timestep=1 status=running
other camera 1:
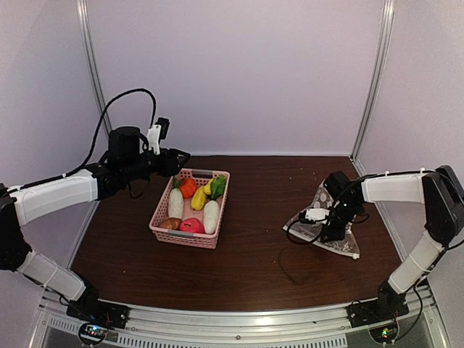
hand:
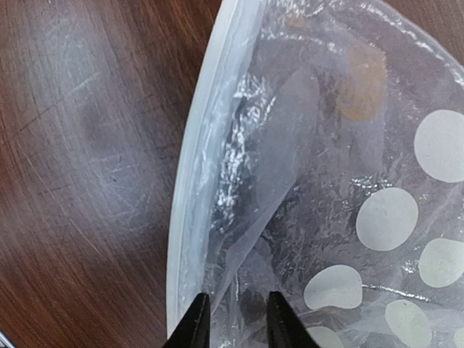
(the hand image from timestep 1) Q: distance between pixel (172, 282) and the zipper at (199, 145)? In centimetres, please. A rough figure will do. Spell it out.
six centimetres
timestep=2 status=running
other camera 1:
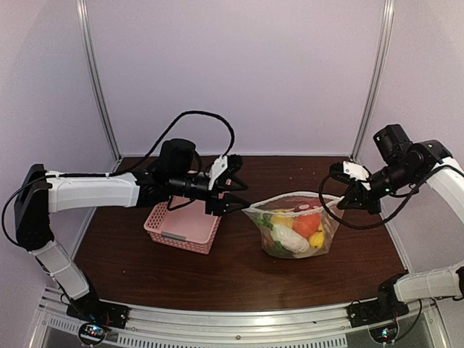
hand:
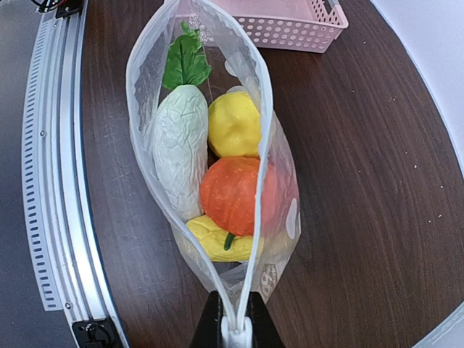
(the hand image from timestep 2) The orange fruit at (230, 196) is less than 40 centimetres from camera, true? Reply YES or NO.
YES
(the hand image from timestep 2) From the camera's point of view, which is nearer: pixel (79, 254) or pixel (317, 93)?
pixel (79, 254)
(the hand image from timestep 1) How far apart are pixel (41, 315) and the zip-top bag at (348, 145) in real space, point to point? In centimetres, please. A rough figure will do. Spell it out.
twenty centimetres
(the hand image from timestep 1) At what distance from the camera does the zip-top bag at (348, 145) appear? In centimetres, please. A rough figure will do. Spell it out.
eight centimetres
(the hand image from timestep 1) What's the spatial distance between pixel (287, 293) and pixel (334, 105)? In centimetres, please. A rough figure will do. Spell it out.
eight centimetres
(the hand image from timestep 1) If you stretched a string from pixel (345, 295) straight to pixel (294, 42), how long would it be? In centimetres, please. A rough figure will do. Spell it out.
eleven centimetres
